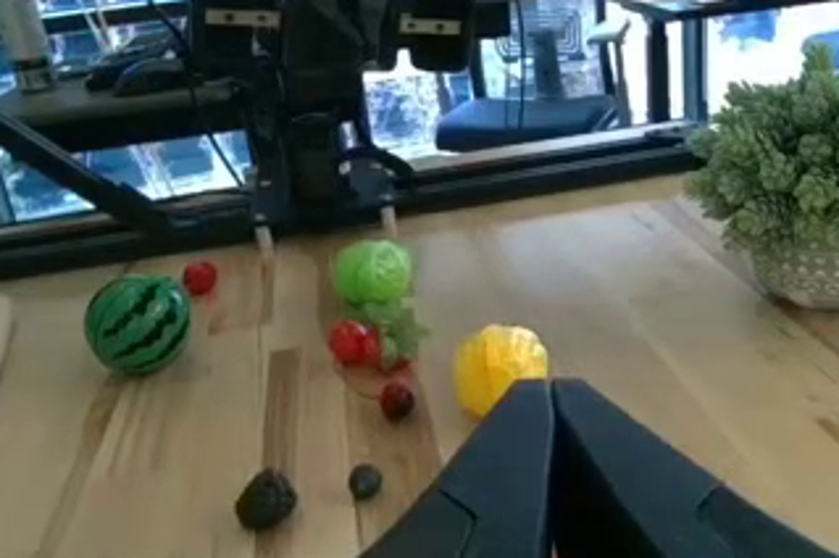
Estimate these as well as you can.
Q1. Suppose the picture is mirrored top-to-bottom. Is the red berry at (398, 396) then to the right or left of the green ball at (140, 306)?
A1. right

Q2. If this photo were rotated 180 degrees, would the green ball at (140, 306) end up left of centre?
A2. no

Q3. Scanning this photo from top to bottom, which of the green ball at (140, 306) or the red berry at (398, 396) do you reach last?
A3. the red berry

